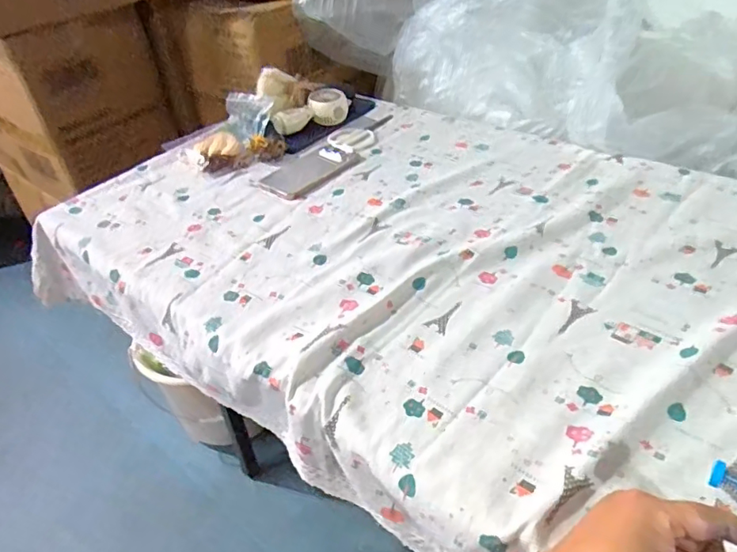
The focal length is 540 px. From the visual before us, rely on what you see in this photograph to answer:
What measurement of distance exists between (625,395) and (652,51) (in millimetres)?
772

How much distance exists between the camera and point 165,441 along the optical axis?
4.837 feet

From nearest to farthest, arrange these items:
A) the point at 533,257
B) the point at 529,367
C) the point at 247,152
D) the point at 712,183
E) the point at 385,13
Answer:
1. the point at 529,367
2. the point at 533,257
3. the point at 712,183
4. the point at 247,152
5. the point at 385,13

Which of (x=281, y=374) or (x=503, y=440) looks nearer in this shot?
(x=503, y=440)

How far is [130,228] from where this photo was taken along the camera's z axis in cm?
74.4

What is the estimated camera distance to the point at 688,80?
964 mm

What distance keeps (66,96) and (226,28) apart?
1.424ft

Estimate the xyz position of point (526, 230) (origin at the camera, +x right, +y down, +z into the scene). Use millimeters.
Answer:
(195, -57, 675)

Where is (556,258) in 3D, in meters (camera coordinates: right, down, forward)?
(0.219, -0.021, 0.635)

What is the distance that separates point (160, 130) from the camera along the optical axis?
149.9cm

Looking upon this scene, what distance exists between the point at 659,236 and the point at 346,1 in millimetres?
811

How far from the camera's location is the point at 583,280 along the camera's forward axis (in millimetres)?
598

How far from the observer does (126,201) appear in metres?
0.801

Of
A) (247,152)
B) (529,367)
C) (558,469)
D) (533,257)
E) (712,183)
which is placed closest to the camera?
(558,469)

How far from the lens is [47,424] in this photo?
1.602 m

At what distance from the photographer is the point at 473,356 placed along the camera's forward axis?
0.519 m

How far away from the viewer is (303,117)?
3.038ft

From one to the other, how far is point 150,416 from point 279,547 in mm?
587

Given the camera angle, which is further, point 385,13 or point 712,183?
point 385,13

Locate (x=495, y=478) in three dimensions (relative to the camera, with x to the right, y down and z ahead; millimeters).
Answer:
(98, 157, 419)

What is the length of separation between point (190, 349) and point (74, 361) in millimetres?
1344

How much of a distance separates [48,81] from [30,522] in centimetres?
121.0

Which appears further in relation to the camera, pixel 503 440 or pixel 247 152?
pixel 247 152
